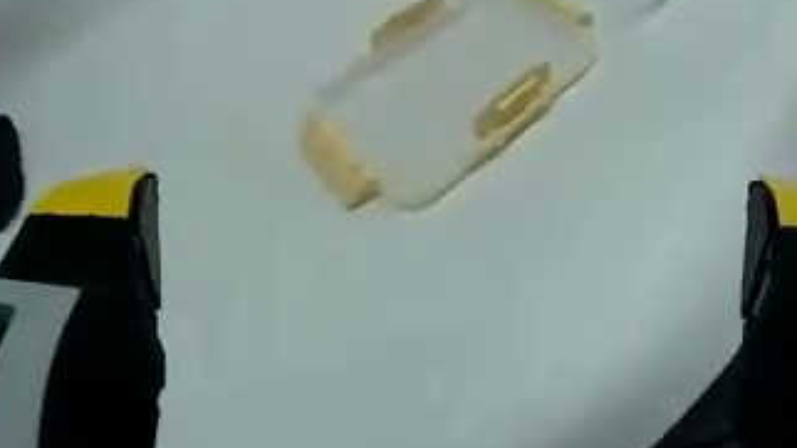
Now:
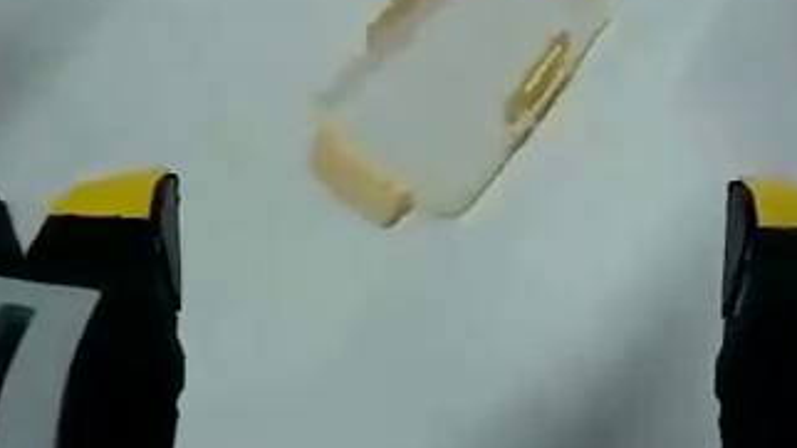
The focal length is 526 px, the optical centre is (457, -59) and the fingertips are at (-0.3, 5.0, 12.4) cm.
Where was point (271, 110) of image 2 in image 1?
[273, 93]
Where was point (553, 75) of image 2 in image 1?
[528, 102]
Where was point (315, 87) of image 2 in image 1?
[318, 79]
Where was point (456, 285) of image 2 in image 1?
[401, 269]
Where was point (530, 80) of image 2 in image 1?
[503, 101]
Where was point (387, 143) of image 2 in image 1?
[368, 137]
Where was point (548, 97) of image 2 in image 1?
[521, 122]
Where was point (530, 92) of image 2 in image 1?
[502, 112]
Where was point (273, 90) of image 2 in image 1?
[279, 76]
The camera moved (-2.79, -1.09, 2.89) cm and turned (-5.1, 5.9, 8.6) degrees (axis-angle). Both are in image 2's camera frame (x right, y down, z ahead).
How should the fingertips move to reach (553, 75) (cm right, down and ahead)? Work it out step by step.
In image 1: (528, 102)
Lens distortion: small
Without the rotation = (528, 102) rotated by (5.1, -5.9, -8.6) degrees = (492, 43)
Shift in x = 492 - 553 = -61 px
Pixels from centre = 492 - 457 = 35 px
Depth = (focal length * move right - pixels from centre * move ahead) / shift = (526 * (-2.79) - 35 * 2.89) / (-61) = (-1467.54 - 101.15) / (-61) = -1568.69 / (-61) = 25.7 cm
Right of the camera ~ 4.8 cm
Down from the camera ~ 6.8 cm
From the fingertips = (right, down, depth) - fingertips = (4.8, 6.8, 25.7) - (-0.3, 5.0, 12.4) = (5.1, 1.8, 13.3) cm
Would the fingertips close on that exact spot? no
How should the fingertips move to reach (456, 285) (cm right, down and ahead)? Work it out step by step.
In image 1: (401, 269)
Lens distortion: significant, but it mostly cancels in the depth
Without the rotation = (401, 269) rotated by (5.1, -5.9, -8.6) degrees = (395, 219)
Shift in y = 219 - 285 = -66 px
Pixels from centre = 219 - (-59) = 278 px
Depth = (focal length * move down - pixels from centre * move ahead) / shift = (526 * (-1.09) - 278 * 2.89) / (-66) = (-573.34 - 803.42) / (-66) = -1376.76 / (-66) = 20.9 cm
Right of the camera ~ 0.0 cm
Down from the camera ~ 16.2 cm
From the fingertips = (right, down, depth) - fingertips = (0.0, 16.2, 20.9) - (-0.3, 5.0, 12.4) = (0.3, 11.2, 8.5) cm
Would the fingertips close on that exact spot? no
